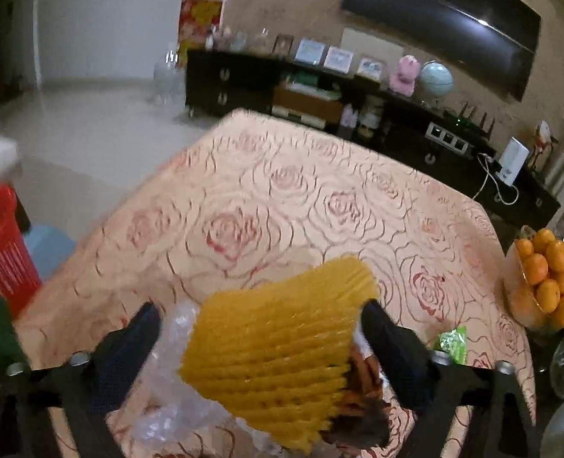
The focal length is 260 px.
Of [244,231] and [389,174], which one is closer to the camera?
[244,231]

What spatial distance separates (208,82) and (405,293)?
1.380 m

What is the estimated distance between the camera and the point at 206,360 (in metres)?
0.105

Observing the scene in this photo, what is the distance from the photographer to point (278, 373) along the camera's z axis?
9.2 centimetres

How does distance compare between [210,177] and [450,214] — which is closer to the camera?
[210,177]

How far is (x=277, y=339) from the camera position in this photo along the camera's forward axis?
10.1 cm

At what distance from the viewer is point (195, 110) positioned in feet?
4.570

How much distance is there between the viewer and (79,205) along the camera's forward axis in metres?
0.784

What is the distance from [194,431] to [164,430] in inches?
0.93

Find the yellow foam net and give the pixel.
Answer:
(280,358)

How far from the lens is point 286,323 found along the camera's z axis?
0.106m

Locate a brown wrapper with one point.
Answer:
(365,405)

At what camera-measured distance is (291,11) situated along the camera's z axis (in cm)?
120.4

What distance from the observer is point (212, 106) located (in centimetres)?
131.4

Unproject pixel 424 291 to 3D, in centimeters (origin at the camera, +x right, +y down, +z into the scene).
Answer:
(18.0, 7.6, 29.0)

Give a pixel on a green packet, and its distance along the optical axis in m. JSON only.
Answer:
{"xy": [453, 343], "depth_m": 0.218}

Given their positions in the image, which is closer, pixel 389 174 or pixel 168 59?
pixel 389 174

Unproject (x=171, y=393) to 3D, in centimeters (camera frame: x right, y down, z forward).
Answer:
(-8.1, 12.6, 15.9)

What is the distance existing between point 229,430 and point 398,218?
36.3cm

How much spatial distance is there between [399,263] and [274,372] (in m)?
0.273
